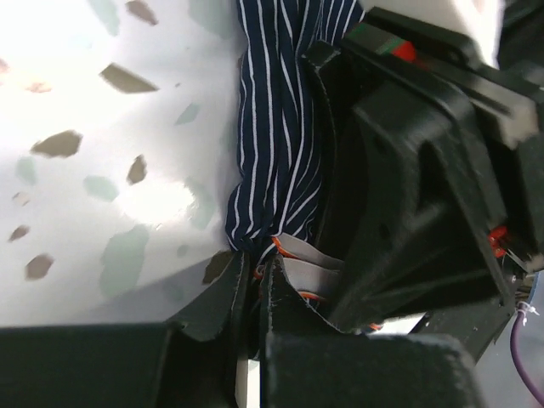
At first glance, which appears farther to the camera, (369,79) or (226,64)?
(226,64)

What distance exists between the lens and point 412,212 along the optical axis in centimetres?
9.2

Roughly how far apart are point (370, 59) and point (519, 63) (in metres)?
0.039

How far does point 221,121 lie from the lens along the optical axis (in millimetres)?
138

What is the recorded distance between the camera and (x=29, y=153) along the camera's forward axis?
0.100 meters

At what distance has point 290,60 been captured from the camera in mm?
139

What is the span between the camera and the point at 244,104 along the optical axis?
138 millimetres

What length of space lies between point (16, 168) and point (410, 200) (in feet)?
0.376

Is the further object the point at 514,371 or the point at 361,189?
the point at 514,371

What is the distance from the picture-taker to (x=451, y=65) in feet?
0.263

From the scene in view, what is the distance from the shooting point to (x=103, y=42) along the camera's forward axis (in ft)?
0.354

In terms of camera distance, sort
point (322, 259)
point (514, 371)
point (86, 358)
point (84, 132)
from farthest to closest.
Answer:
point (514, 371) > point (322, 259) > point (84, 132) > point (86, 358)

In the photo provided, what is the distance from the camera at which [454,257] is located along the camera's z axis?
4.66 inches

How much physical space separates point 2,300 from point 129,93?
7.7cm

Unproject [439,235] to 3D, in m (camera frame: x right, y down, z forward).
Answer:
(0.055, 0.010, 0.111)

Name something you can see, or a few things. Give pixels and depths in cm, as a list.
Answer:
- underwear [280, 127]: 14.1 cm

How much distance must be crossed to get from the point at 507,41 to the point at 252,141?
9.1cm

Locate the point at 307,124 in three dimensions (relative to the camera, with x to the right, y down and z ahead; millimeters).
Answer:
(13, -36, 145)
